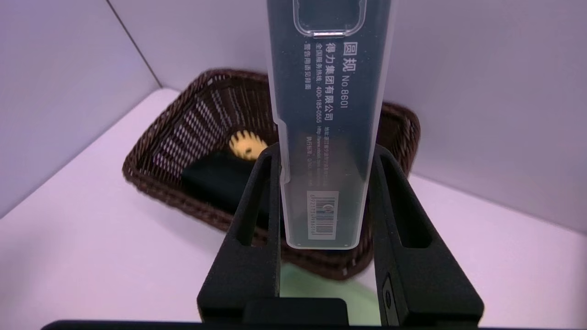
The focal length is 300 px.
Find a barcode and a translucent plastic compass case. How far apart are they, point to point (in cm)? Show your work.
Barcode: at (323, 200), depth ~ 12.0 cm
Translucent plastic compass case: at (329, 33), depth ~ 8.0 cm
Gap across the image ~ 4.9 cm
Depth gap = 12.0 - 8.0 = 4.0 cm
Straight-line distance = sqrt(gap across the image**2 + depth gap**2) = sqrt(4.9**2 + 4.0**2) = 6.3 cm
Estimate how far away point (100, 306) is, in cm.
34.5
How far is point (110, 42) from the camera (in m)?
0.49
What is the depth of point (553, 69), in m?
0.22
